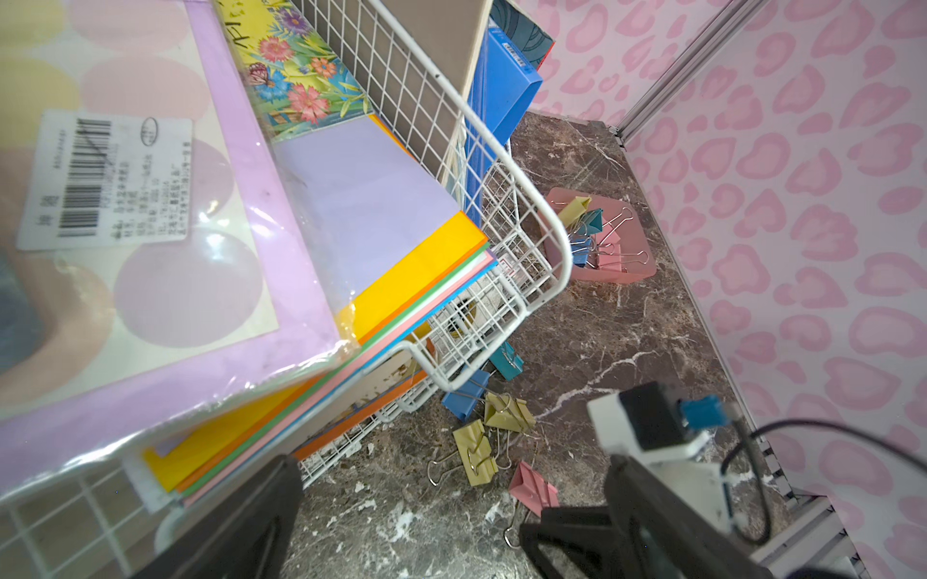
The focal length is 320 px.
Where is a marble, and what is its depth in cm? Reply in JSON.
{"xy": [610, 338], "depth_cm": 46.9}
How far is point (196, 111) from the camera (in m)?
0.124
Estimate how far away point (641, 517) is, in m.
0.082
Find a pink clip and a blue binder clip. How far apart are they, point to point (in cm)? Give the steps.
Pink clip: at (529, 489), depth ~ 32.9 cm
Blue binder clip: at (458, 401), depth ~ 33.7 cm
Gap across the image ~ 10.9 cm
Depth gap = 33.7 - 32.9 = 0.8 cm
Total distance = sqrt(gap across the image**2 + depth gap**2) = sqrt(10.9**2 + 0.8**2) = 10.9 cm
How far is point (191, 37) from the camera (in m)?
0.136
